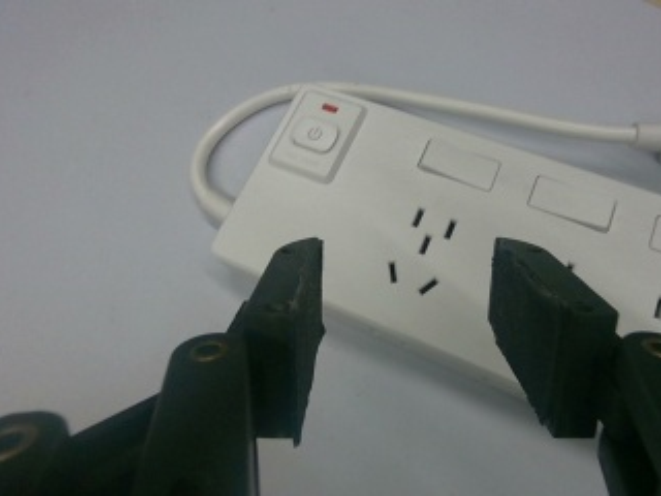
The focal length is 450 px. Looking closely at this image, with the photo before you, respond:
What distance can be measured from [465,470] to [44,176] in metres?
0.235

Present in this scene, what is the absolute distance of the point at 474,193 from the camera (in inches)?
6.55

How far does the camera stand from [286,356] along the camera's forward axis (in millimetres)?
73

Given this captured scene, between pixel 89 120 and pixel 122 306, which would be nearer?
pixel 122 306

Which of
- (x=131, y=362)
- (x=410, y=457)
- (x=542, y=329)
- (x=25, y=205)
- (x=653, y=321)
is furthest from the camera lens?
(x=25, y=205)

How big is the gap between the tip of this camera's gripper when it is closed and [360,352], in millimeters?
76

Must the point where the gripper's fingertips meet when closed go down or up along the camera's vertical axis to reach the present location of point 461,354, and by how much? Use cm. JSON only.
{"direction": "down", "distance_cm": 2.9}

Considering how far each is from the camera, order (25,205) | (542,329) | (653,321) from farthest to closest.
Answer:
(25,205)
(653,321)
(542,329)

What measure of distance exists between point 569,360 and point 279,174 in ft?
0.449

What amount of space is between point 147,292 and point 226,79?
0.115 metres

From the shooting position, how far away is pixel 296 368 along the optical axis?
7.4 cm

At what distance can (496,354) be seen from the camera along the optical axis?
146 millimetres

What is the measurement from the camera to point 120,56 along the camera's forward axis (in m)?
0.254

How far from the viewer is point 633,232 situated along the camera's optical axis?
151 millimetres

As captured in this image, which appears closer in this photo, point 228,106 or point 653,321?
point 653,321

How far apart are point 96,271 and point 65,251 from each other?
0.020m

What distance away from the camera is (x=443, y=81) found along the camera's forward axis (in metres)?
0.215

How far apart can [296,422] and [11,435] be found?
0.039 meters

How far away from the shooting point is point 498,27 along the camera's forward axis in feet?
0.726

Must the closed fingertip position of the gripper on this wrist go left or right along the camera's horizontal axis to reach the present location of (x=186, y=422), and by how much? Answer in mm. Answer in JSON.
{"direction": "left", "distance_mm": 36}

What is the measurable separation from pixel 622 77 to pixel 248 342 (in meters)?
0.220

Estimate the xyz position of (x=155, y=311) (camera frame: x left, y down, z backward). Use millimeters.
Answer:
(74, 27, -199)

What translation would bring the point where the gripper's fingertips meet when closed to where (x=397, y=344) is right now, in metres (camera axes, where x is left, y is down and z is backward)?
(-0.008, 0.031, -0.061)

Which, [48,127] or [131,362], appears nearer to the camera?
[131,362]

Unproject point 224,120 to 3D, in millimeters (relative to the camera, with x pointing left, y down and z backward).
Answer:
(50, -61, -220)

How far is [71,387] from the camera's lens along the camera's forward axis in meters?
0.193

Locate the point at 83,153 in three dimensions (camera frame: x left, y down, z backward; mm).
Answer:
(123, -47, -234)
